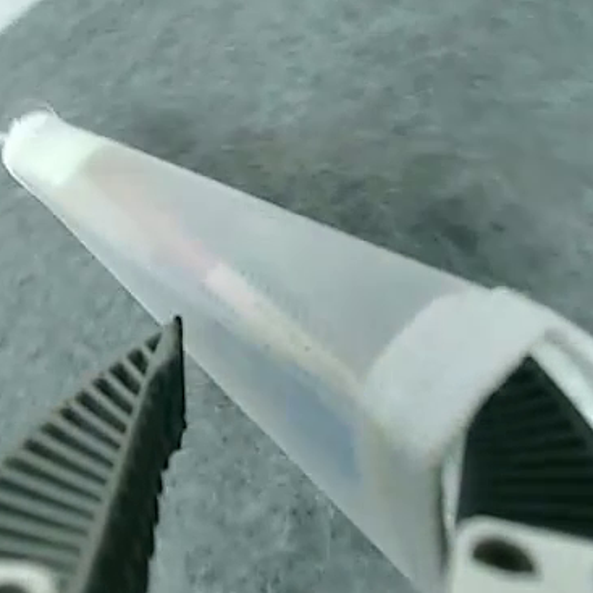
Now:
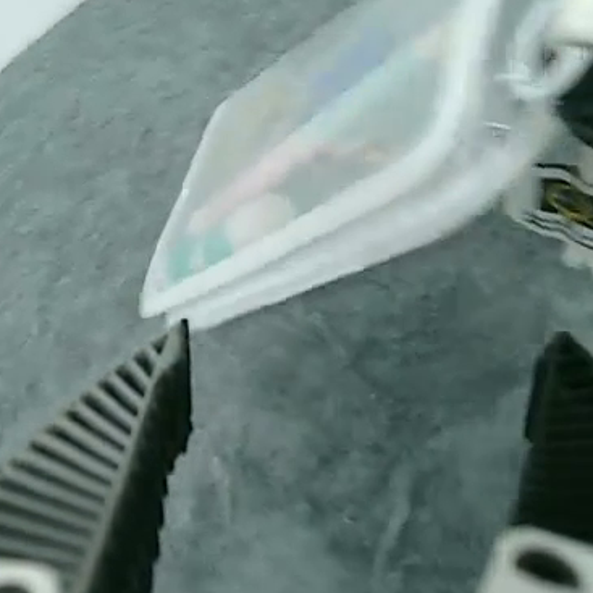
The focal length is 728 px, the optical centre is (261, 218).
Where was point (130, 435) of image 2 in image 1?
on the gripper
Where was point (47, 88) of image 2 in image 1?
[142, 1]
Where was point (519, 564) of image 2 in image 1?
on the gripper
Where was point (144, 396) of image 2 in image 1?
on the gripper
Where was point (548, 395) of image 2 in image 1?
on the gripper
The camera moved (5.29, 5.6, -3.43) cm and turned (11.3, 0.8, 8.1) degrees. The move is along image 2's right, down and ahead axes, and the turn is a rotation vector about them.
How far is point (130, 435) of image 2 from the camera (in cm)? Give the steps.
In image 1: it moves with the camera, so can't triangulate
Depth by eye ≈ 9.7 cm
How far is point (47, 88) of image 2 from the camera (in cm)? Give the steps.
In image 1: (142, 1)
Lens distortion: small
Corrected for the turn = (142, 1) rotated by (-11.3, -0.8, -8.1) degrees = (117, 168)
Parallax in y = 168 − 88 = 80 px
Pixels from centre = 168 − 218 = -50 px
Depth = (focal length × move down − pixels from centre × move ahead) ÷ parallax = (728 × 5.6 − (-50) × (-3.43)) ÷ 80 = (4076.8 − 171.5) ÷ 80 = 3905.3 ÷ 80 = 48.8 cm
